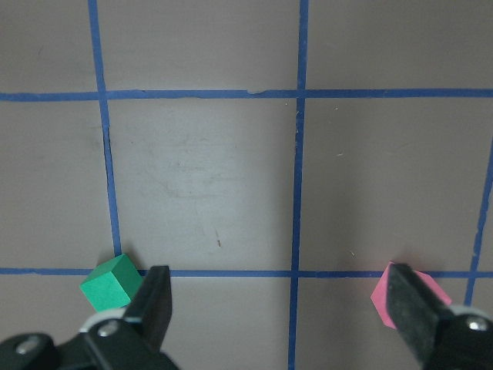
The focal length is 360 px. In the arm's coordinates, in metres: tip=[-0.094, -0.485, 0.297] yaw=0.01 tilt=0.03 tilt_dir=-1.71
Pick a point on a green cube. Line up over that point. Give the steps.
Green cube: at (110, 287)
Spot straight below the gripper: (268, 158)
Error right in the image ≈ -0.193 m
Error up in the image ≈ -0.147 m
Image right, in the arm's axes = (cos(yaw), sin(yaw)) = (cos(0.01), sin(0.01)) = (1.000, 0.010)
Image up, in the arm's axes = (-sin(yaw), cos(yaw)) = (-0.010, 1.000)
Move = error right * image right + error up * image up = -0.193 * (1.000, 0.010) + (-0.147) * (-0.010, 1.000) = (-0.192, -0.149) m
Target = tip + move = (-0.094, -0.485) + (-0.192, -0.149) = (-0.286, -0.634) m
Distance to move = sqrt((-0.192)^2 + (-0.149)^2) = 0.243 m
Lined up to begin with (within 0.02 m)? 0.243 >= 0.02, so no
